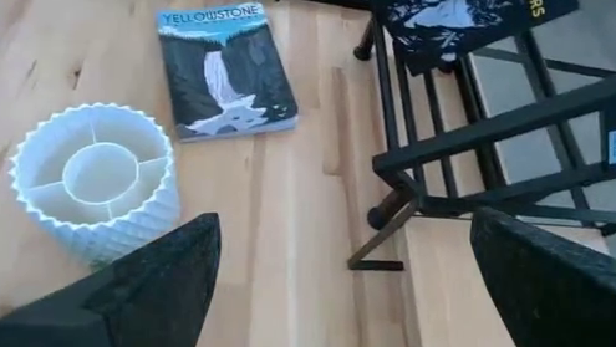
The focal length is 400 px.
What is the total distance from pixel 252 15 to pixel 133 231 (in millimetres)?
399

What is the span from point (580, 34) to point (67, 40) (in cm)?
280.3

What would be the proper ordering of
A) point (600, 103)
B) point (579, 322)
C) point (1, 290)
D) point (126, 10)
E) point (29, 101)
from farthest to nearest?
point (126, 10) > point (29, 101) > point (1, 290) > point (600, 103) > point (579, 322)

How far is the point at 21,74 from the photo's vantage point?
48.4cm

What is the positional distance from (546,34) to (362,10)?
85.85 inches

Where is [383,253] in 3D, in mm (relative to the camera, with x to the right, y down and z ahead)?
(89, 93, 472)

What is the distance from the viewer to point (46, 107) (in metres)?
0.471

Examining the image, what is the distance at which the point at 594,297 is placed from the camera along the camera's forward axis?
0.066 meters

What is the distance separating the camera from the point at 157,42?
54.9 centimetres

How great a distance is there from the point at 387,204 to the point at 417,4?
0.255 metres

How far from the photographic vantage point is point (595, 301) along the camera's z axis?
0.066 meters

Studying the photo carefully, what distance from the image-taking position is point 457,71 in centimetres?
64.7

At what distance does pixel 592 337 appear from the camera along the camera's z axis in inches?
2.61

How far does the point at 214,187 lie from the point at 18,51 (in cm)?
30.6

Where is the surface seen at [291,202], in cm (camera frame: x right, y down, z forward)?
(-1.9, 3.4, 48.1)

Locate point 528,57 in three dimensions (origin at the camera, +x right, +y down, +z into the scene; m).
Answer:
(0.278, -0.146, 0.500)

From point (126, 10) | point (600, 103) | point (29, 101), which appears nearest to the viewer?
point (600, 103)

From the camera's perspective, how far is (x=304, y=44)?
1.993 feet

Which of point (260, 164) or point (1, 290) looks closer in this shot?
point (1, 290)

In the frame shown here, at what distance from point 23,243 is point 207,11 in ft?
1.263

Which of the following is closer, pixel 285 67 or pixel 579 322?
pixel 579 322

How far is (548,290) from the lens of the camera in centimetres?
7.6

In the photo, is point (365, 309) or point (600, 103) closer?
point (600, 103)
